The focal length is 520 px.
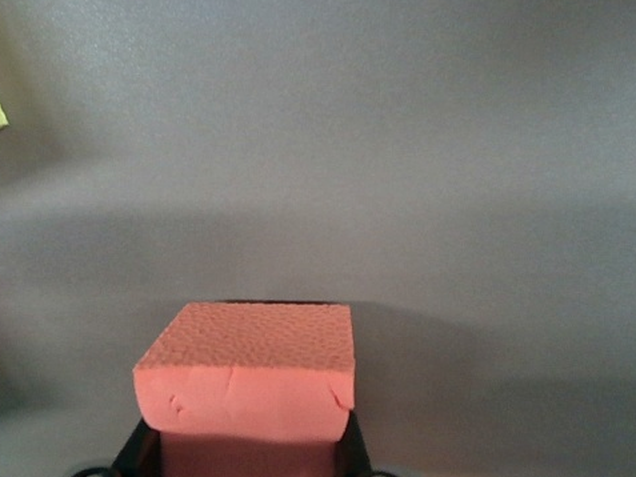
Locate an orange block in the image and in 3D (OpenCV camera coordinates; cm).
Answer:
(244, 392), at (-1.9, 3.9, 13.0)

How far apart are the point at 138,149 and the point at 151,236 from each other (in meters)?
0.033

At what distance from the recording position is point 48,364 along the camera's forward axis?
21.2 cm

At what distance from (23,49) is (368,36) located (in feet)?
0.415

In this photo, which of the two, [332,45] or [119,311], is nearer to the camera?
[332,45]

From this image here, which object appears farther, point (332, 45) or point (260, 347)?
point (332, 45)

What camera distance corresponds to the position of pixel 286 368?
0.427ft

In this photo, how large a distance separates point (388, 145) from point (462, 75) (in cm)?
3.4

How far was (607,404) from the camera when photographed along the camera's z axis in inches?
8.02

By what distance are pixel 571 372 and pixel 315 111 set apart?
0.454 feet

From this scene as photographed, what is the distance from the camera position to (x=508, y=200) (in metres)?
0.189

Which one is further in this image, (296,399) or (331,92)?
(331,92)

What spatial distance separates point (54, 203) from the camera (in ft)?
0.648

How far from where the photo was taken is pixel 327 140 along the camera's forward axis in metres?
0.188

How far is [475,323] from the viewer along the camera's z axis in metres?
0.199

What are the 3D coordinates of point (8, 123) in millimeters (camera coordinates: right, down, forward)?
(-119, -44, 192)

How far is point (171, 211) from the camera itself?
19.6cm

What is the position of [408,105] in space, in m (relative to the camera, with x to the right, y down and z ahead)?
(0.031, -0.046, 0.184)
